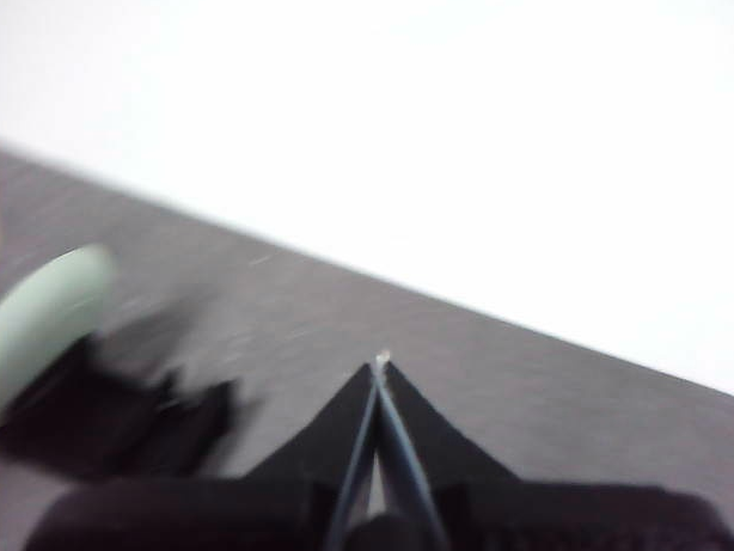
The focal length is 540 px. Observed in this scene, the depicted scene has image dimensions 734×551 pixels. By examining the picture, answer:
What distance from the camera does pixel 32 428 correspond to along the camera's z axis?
51.0 cm

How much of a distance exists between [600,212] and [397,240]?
267 millimetres

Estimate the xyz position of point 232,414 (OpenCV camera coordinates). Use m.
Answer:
(-0.137, 0.141, 0.554)

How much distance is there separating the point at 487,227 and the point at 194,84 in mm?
427

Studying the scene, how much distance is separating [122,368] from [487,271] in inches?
18.24

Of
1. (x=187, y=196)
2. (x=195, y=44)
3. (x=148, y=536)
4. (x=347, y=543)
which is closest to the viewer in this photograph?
(x=148, y=536)

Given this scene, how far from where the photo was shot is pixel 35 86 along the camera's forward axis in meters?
0.807

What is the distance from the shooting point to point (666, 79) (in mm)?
531

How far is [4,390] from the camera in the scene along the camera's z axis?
42.8 centimetres

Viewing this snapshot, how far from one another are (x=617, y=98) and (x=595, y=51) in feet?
0.175

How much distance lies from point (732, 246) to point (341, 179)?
1.556 ft

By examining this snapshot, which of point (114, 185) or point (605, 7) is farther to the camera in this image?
point (114, 185)

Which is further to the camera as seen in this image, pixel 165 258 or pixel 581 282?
pixel 165 258

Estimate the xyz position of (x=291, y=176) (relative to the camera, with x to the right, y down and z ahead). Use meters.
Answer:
(-0.106, -0.139, 0.756)

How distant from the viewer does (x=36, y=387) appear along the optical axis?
18.35 inches

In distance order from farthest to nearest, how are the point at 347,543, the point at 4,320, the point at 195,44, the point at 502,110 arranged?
1. the point at 195,44
2. the point at 502,110
3. the point at 4,320
4. the point at 347,543

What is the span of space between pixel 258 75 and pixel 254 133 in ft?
0.261

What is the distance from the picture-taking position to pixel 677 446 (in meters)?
0.665

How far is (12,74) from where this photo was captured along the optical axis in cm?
80.7

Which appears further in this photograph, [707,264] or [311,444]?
[707,264]

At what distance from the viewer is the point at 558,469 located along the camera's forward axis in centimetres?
61.4

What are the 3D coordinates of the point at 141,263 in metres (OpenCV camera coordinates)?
(-0.298, -0.016, 0.723)

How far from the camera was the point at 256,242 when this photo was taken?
822 mm
